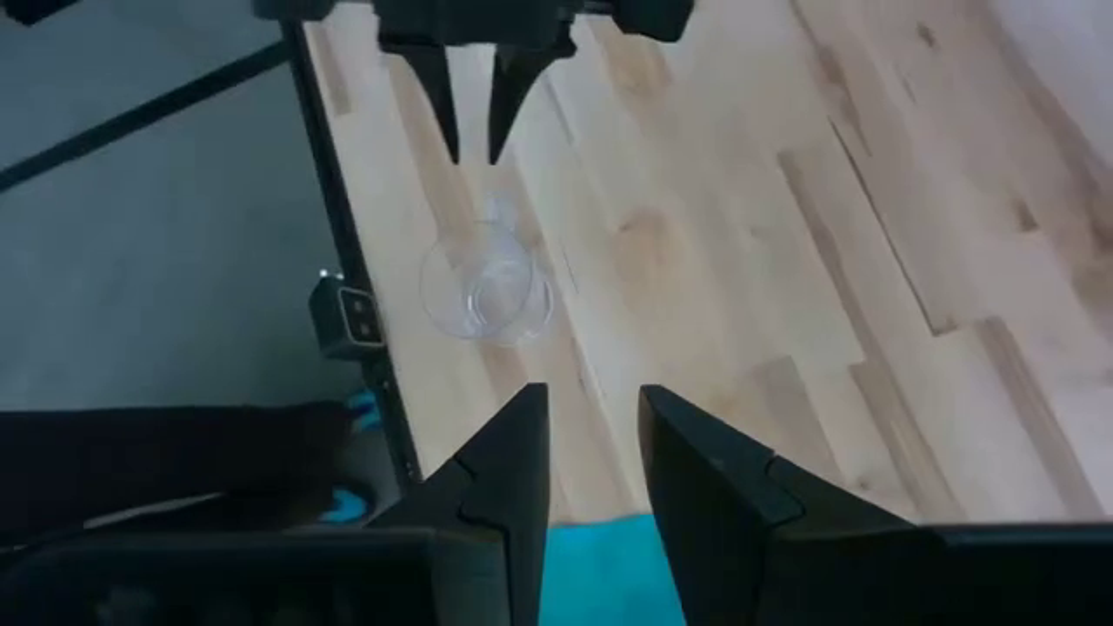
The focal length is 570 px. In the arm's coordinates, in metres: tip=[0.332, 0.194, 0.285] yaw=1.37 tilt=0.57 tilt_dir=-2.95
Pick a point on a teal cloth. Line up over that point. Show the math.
Teal cloth: at (609, 585)
Spot straight below the gripper: (668, 404)
Gap right in the picture ≈ -0.040 m
Gap up in the picture ≈ -0.119 m
Picture right, in the arm's axes = (cos(yaw), sin(yaw)) = (cos(1.37), sin(1.37)) = (0.199, 0.980)
Picture up, in the arm's axes = (-sin(yaw), cos(yaw)) = (-0.980, 0.199)
Move = gap right · picture right + gap up · picture up = -0.040 · (0.199, 0.980) + (-0.119) · (-0.980, 0.199) = (0.109, -0.063) m
Goal = tip + move = (0.332, 0.194) + (0.109, -0.063) = (0.441, 0.131) m
Distance to move = √(0.109² + (-0.063)²) = 0.126 m
Lined up already (within 0.02 m)? 0.126 ≥ 0.02, so no
